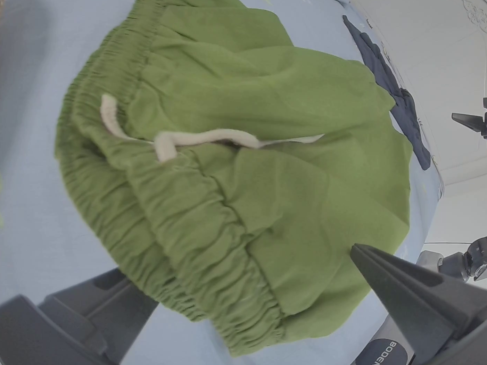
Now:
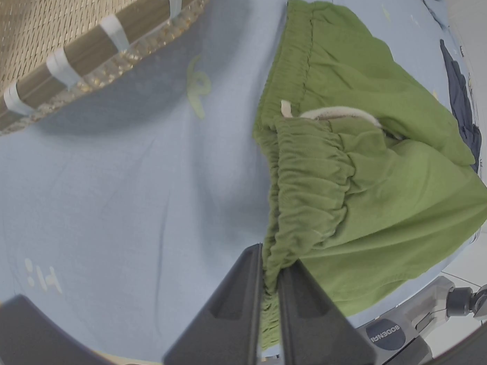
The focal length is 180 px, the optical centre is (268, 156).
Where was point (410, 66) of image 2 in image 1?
[305, 47]
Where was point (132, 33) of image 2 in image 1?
moved
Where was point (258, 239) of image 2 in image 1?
[123, 358]
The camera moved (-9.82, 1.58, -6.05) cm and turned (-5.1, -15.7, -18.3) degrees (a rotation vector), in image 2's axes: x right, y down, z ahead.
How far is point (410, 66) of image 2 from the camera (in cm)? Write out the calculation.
Same point in image 1: (305, 47)
Lens distortion: too large to triangulate
Depth by eye ≈ 28.0 cm
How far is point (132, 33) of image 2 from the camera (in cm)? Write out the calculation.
Same point in image 1: it moved, so can't triangulate
Depth by eye ≈ 5.5 cm
